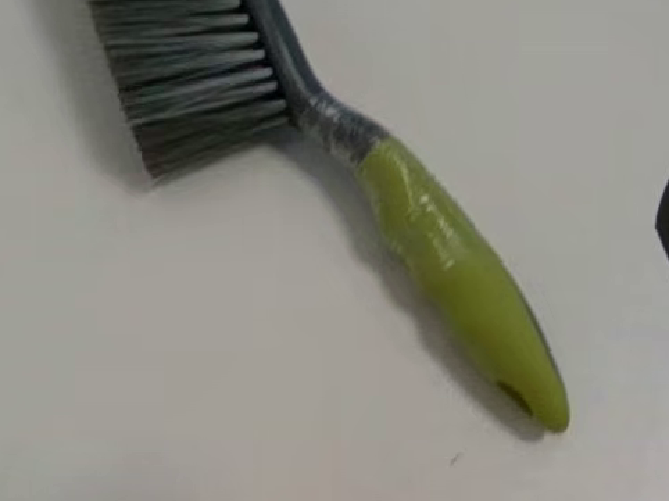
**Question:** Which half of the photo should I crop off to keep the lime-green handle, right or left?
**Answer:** Left

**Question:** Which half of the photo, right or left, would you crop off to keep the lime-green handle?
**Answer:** Left

